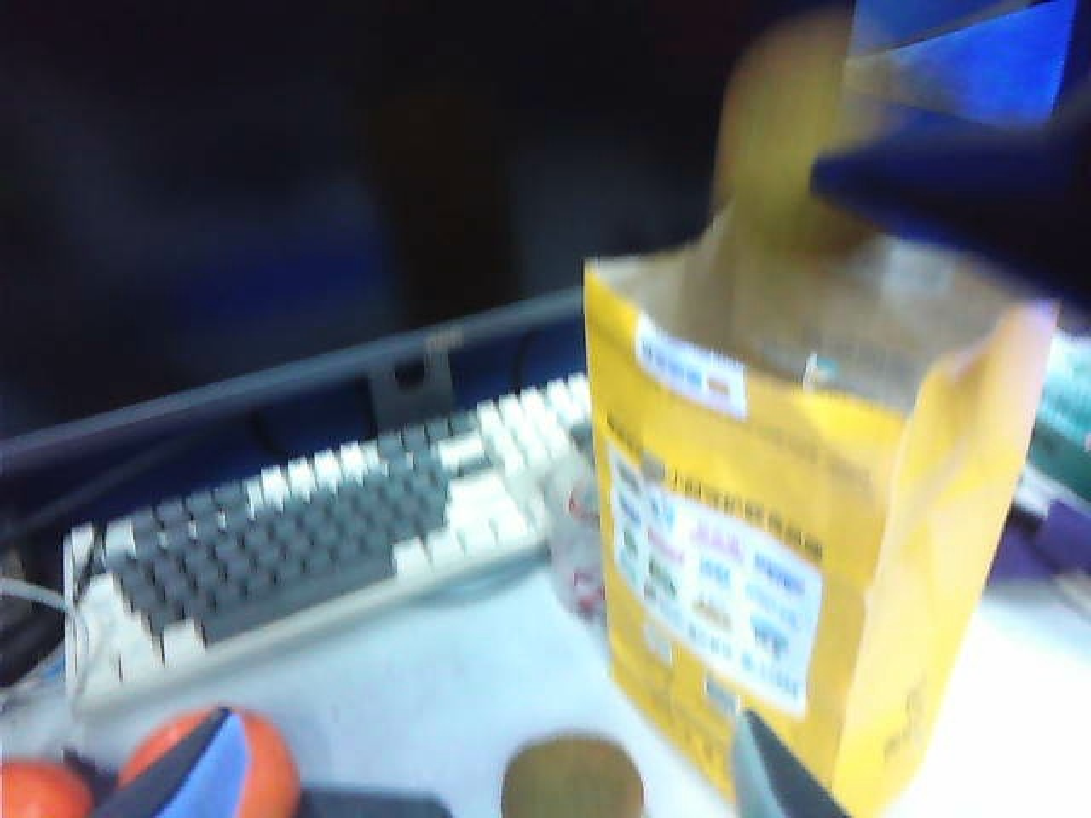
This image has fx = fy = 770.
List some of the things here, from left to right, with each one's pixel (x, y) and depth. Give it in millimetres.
1. white and gray keyboard: [181, 588], 502 mm
2. black monitor: [232, 207], 391 mm
3. red tomato: [271, 781], 357 mm
4. clear plastic cup: [571, 493], 523 mm
5. yellow paper bag: [808, 471], 253 mm

